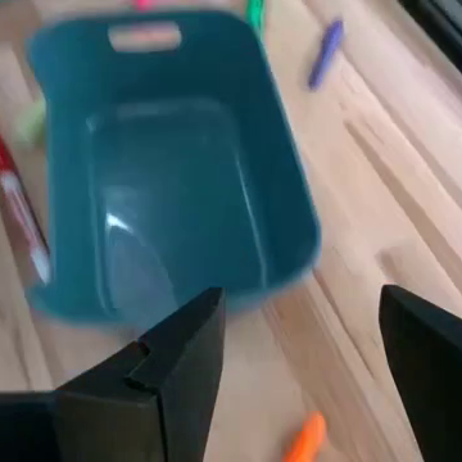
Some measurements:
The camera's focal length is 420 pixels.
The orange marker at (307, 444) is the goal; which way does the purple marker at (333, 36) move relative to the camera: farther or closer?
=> closer
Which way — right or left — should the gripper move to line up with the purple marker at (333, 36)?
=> right
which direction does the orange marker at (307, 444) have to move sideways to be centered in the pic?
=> left
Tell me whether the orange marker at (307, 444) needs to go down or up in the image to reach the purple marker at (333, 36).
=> up
